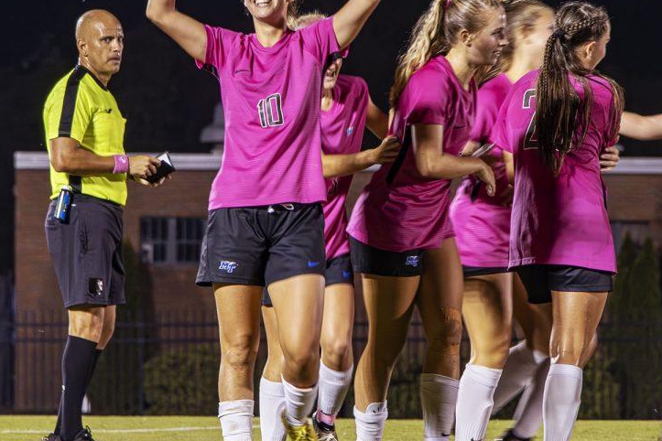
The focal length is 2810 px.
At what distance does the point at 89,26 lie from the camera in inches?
640

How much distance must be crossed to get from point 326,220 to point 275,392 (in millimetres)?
1660

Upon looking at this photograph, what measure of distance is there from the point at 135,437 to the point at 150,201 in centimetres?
4278

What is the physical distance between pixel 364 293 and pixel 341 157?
2.15 feet

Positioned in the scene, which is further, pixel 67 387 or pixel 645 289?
pixel 645 289

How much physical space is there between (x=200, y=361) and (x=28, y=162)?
835 cm

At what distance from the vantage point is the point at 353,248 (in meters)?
13.4

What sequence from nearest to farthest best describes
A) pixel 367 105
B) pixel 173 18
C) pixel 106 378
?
pixel 173 18 < pixel 367 105 < pixel 106 378

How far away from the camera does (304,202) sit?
1189cm

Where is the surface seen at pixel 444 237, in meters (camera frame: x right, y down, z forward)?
(0.53, 0.08, 13.09)

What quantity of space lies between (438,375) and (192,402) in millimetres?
41248

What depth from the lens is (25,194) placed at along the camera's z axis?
61328mm

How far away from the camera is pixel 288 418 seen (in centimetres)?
1256

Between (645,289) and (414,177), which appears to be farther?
(645,289)

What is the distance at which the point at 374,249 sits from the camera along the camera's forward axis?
513 inches

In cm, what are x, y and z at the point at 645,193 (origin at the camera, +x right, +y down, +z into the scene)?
(695, -60, 6240)

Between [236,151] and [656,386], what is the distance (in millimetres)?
41827

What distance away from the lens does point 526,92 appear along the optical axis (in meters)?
13.4

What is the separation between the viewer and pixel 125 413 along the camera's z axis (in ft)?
170

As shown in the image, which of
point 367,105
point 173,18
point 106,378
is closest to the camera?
point 173,18

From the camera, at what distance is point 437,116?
12650mm

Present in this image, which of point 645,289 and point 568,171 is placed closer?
point 568,171

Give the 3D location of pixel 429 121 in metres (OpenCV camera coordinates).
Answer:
(0.44, -0.44, 12.60)
